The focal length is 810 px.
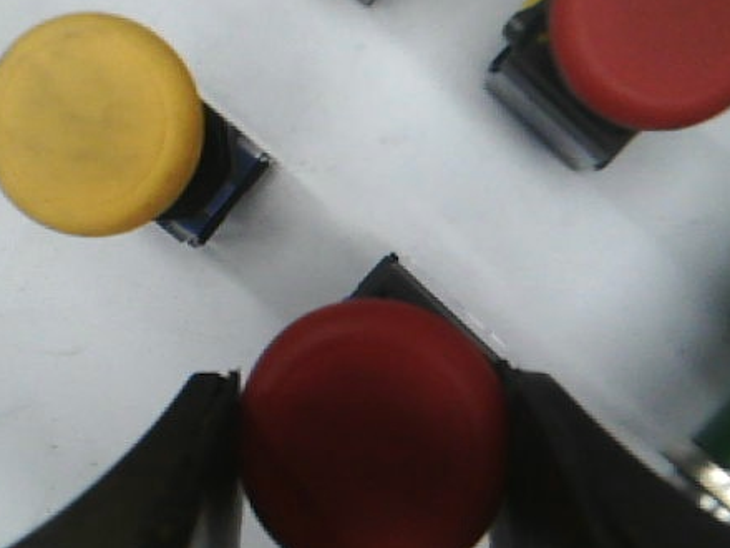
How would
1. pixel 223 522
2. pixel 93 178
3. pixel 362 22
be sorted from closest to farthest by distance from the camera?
1. pixel 223 522
2. pixel 93 178
3. pixel 362 22

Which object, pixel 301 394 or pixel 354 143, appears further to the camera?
pixel 354 143

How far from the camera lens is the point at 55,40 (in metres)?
0.14

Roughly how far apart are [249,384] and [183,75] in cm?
5.7

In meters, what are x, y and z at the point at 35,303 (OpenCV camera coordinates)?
(-0.087, 0.008, 0.216)

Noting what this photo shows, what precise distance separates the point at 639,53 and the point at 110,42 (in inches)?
3.49

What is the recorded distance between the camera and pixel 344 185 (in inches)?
8.35

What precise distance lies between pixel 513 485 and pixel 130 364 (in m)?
0.13

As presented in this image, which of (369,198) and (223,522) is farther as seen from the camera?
(369,198)

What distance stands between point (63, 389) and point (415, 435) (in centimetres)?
13.7

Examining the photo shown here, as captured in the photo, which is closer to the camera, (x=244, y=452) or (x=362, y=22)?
(x=244, y=452)

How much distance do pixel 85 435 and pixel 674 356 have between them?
0.15 m

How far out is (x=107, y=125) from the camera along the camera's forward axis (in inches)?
5.42

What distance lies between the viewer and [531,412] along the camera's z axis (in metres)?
0.11

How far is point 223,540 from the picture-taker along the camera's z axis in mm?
110

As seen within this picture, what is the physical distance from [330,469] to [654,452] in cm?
13.1

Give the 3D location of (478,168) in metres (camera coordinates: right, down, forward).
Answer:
(0.030, -0.027, 0.211)

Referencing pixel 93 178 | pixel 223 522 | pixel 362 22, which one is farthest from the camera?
pixel 362 22

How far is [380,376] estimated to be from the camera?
0.11m

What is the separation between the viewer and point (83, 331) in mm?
216

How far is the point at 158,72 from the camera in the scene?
0.14 metres

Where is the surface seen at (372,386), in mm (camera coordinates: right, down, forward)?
(1, 15, 111)

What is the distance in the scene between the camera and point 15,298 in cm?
21.6
